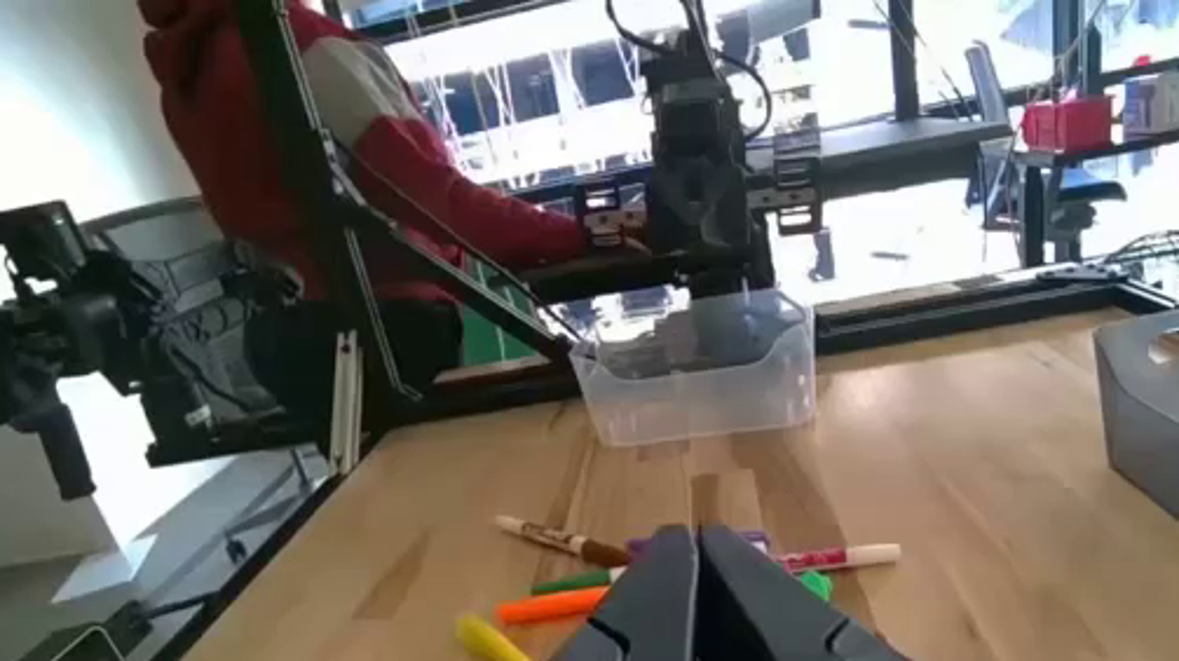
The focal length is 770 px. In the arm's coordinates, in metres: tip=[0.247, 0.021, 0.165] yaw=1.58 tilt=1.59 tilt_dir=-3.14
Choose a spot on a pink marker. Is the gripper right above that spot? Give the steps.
Pink marker: at (866, 554)
Spot straight below the gripper: below the image
Gap right in the image ≈ 0.085 m
Gap up in the image ≈ 0.269 m
Image right, in the arm's axes = (cos(yaw), sin(yaw)) = (cos(1.58), sin(1.58)) = (-0.009, 1.000)
Image up, in the arm's axes = (-sin(yaw), cos(yaw)) = (-1.000, -0.009)
Move = gap right * image right + gap up * image up = 0.085 * (-0.009, 1.000) + 0.269 * (-1.000, -0.009) = (-0.270, 0.083) m
Target = tip + move = (0.247, 0.021) + (-0.270, 0.083) = (-0.023, 0.104) m
Distance to move = sqrt((-0.270)^2 + 0.083^2) = 0.282 m
Lined up (within 0.02 m)? 0.282 >= 0.02, so no
